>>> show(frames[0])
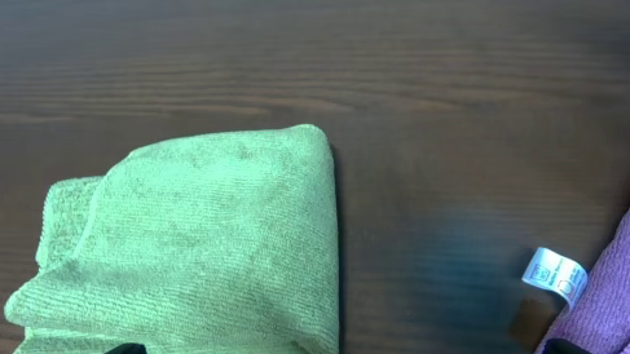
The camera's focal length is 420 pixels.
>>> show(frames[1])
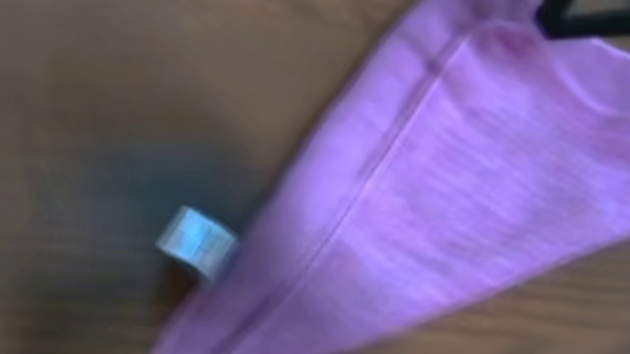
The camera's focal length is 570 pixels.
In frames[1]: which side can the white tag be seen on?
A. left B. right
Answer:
A.
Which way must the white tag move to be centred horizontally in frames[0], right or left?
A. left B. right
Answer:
A.
